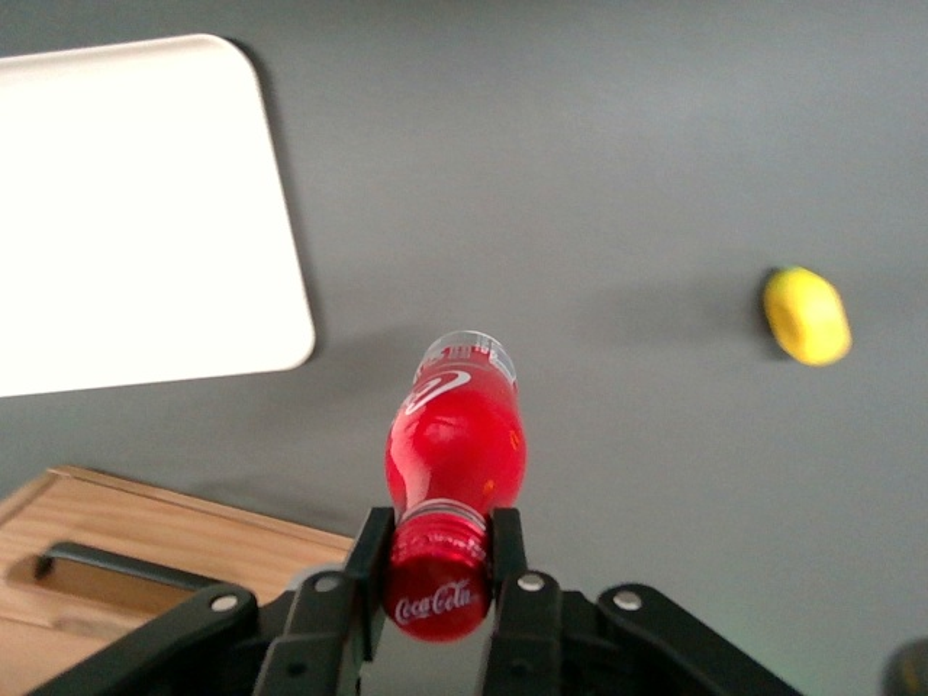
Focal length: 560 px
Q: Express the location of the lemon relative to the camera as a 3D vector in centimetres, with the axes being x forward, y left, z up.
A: (44.1, -26.9, 2.7)
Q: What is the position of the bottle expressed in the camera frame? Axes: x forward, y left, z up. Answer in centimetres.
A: (17.8, 0.6, -2.7)
